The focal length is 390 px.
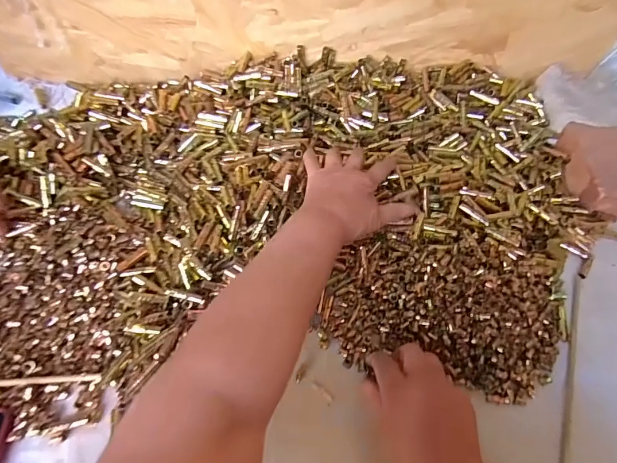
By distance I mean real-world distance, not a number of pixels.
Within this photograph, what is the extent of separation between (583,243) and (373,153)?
289 mm

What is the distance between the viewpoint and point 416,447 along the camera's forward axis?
0.317 metres

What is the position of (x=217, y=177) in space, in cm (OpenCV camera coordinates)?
(-11.5, -6.8, 48.5)

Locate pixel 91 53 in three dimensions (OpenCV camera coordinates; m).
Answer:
(-0.312, -0.256, 0.551)

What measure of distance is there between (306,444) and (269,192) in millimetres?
271

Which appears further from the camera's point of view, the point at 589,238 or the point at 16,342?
the point at 589,238

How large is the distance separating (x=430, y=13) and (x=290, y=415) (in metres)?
0.511

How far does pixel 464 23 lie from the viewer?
518 millimetres

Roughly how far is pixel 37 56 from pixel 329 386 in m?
0.593

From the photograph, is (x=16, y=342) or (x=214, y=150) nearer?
(x=16, y=342)

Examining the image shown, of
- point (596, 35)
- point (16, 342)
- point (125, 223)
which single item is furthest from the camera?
point (596, 35)

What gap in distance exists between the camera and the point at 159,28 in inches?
20.01

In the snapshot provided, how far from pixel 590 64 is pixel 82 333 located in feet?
2.475

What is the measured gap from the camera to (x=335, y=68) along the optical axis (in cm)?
56.0

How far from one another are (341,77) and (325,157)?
132 millimetres

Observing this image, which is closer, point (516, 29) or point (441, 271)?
point (441, 271)

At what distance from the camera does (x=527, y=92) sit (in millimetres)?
549

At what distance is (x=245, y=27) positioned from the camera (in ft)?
1.688

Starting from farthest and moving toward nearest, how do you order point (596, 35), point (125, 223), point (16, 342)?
point (596, 35) > point (125, 223) > point (16, 342)

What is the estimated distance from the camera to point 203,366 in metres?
0.253

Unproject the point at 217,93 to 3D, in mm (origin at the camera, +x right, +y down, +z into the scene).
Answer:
(-127, -191, 532)

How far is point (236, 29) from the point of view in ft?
1.696

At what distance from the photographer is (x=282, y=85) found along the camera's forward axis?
21.12 inches
